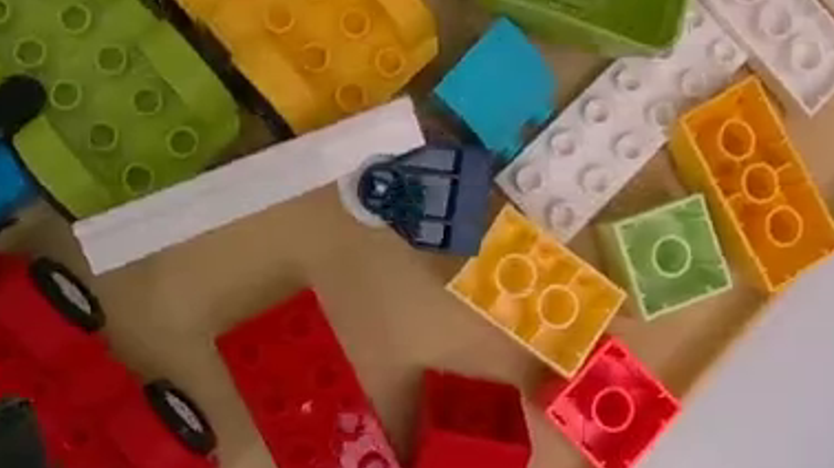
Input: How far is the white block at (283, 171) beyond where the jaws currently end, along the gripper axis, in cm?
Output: 13.8
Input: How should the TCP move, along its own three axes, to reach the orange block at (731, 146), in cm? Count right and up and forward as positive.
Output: 9.0, -6.2, 18.6
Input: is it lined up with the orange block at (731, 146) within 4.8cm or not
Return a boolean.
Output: false
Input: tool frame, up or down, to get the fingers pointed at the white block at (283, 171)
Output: down
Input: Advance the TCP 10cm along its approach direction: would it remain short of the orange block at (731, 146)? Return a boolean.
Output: true
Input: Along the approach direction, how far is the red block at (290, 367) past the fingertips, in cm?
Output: 12.4
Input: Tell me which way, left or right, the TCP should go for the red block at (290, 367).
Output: left
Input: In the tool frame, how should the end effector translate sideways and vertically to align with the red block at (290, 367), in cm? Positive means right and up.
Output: -5.1, -10.2
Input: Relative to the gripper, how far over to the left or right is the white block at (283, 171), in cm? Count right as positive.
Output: -5.0
